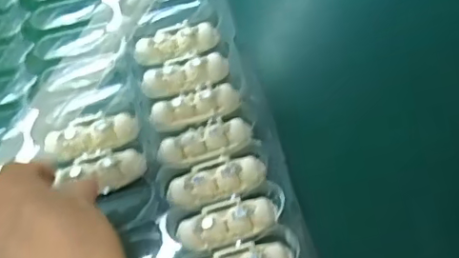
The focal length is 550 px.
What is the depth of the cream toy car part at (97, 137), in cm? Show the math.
Opposite edges: (43, 148), (138, 123)
Physical size ≈ 6.9 cm
Apparent size = sqrt((138 - 43)^2 + (148 - 123)^2) = 98 px
Depth = focal length * physical size / apparent size = 550 * 6.9 / 98 = 38.7 cm
